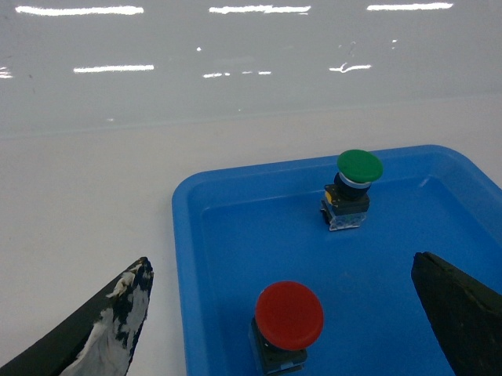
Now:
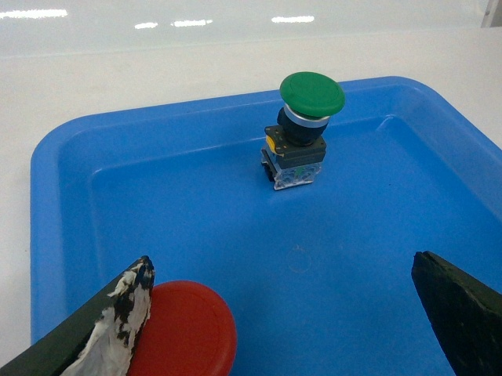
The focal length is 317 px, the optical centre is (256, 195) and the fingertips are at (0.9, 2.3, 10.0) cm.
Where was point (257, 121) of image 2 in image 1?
[318, 178]
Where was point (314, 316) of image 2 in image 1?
[355, 324]
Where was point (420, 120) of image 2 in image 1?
[454, 180]
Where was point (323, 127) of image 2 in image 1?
[367, 188]
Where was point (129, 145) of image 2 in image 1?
[227, 191]
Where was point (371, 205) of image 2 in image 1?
[406, 247]
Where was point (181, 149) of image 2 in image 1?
[262, 196]
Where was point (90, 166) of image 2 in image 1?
[201, 205]
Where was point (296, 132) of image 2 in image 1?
[347, 190]
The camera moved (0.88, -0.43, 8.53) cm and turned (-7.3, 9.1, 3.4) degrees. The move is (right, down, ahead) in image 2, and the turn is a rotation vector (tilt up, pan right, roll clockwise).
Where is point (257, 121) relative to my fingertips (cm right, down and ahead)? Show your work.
In image 1: (318, 178)
Lens distortion: small, but the parallax is too slight for a reliable depth
Depth ~ 24.5 cm
Right of the camera = (x - centre x) * depth / focal length = (257 - 256) * 24.5 / 317 = 0.1 cm
Down from the camera = (y - centre y) * depth / focal length = (121 - 195) * 24.5 / 317 = -5.7 cm
Offset = (right, down, depth) - fingertips = (0.1, -5.7, 24.5) - (0.9, 2.3, 10.0) = (-0.8, -8.0, 14.5) cm
Would the fingertips close on that exact spot? no
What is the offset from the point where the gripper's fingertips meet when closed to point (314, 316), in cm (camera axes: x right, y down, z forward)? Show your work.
In image 1: (355, 324)
Lens distortion: small
With the camera's turn undone = (355, 324) rotated by (7.3, -9.1, -3.4) degrees = (305, 271)
Shift in y = 271 - 316 = -45 px
Pixels from centre = 271 - 195 = 76 px
Depth = (focal length * move down - pixels from centre * move ahead) / shift = (317 * (-0.43) - 76 * 8.53) / (-45) = (-136.31 - 648.28) / (-45) = -784.59 / (-45) = 17.4 cm
Right of the camera = (x - centre x) * depth / focal length = (314 - 256) * 17.4 / 317 = 3.2 cm
Down from the camera = (y - centre y) * depth / focal length = (316 - 195) * 17.4 / 317 = 6.6 cm
Offset = (right, down, depth) - fingertips = (3.2, 6.6, 17.4) - (0.9, 2.3, 10.0) = (2.3, 4.3, 7.4) cm
Would the fingertips close on that exact spot? no
